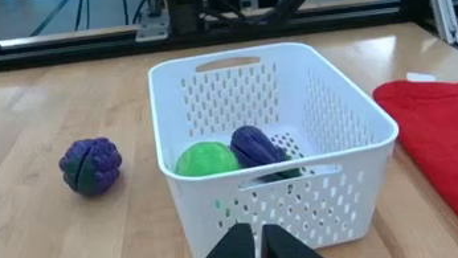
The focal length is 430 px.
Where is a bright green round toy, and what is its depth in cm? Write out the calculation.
Location: (207, 159)
Endpoints: (177, 162), (234, 154)
Size in the image = √((234 − 177)² + (162 − 154)²) = 58 px
Physical size ≈ 4.2 cm
Depth = focal length × physical size ÷ size in the image = 430 × 4.2 ÷ 58 = 31.1 cm
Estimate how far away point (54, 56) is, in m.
0.652
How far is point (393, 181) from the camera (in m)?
0.347
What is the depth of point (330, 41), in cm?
62.0
